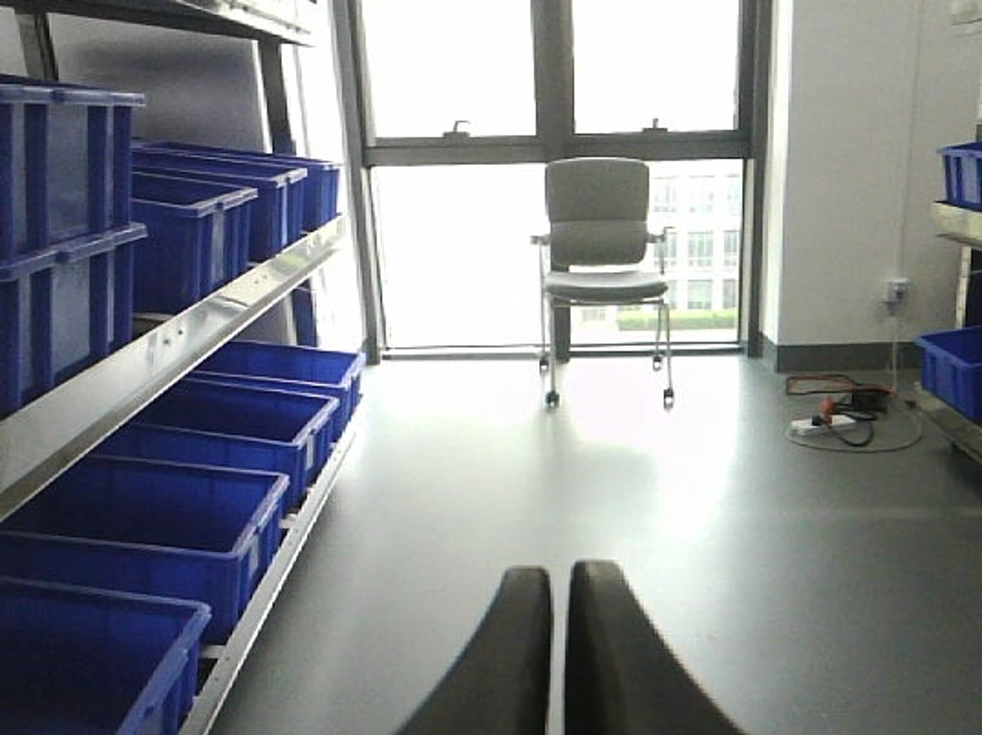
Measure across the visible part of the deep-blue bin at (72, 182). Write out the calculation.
Real span ~ 15.2 cm
Edge pixels: (72, 86), (72, 236)
Span in the image = 236 - 86 = 150 px
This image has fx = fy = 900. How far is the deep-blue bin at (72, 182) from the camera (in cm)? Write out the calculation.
Distance from the camera = focal length * real span / span in the image = 900 * 15.2 / 150 = 91.2 cm
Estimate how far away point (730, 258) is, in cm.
389.7
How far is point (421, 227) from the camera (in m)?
3.867
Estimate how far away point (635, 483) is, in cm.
259.7
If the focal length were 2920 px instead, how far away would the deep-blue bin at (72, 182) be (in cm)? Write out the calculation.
Distance from the camera = focal length * real span / span in the image = 2920 * 15.2 / 150 = 295.9 cm
